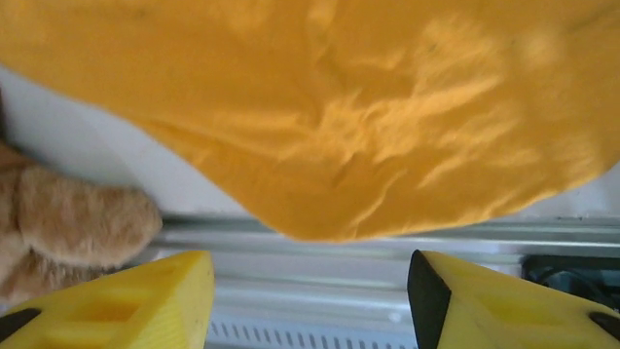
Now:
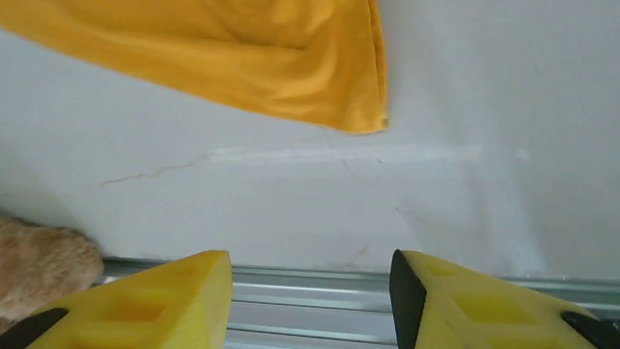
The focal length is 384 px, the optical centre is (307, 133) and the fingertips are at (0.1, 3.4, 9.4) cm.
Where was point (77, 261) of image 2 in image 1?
[139, 215]
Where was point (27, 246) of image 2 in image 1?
[95, 199]
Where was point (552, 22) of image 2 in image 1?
out of view
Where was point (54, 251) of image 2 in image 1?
[118, 204]
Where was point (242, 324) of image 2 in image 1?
[281, 275]
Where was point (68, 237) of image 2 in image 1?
[129, 193]
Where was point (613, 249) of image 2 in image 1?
out of view
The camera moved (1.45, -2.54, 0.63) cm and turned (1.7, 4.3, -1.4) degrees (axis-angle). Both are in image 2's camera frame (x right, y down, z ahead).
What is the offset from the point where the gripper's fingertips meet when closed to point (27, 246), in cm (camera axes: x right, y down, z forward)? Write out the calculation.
Match in image 1: (95, 199)
Lens distortion: small
With the camera's turn undone = (95, 199) rotated by (-1.7, -4.3, 1.4) degrees = (53, 208)
Parallax in y = 208 - 246 = -38 px
Pixels from centre = 208 - 133 = 75 px
Depth = (focal length * move down - pixels from centre * move ahead) / parallax = (384 * (-2.54) - 75 * 0.63) / (-38) = (-975.36 - 47.25) / (-38) = -1022.61 / (-38) = 26.9 cm
Right of the camera: about -19.9 cm
Down from the camera: about 8.0 cm
Offset = (right, down, depth) - fingertips = (-19.9, 8.0, 26.9) - (0.1, 3.4, 9.4) = (-20.0, 4.6, 17.5) cm
Would the fingertips close on that exact spot? no
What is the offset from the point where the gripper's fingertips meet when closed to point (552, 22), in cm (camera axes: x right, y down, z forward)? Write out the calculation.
Match in image 1: out of view, so can't triangulate
Estimated depth: about 17.8 cm
Right of the camera: about 11.5 cm
Down from the camera: about -5.2 cm
Offset = (right, down, depth) - fingertips = (11.5, -5.2, 17.8) - (0.1, 3.4, 9.4) = (11.4, -8.6, 8.4) cm
Would the fingertips close on that exact spot? no
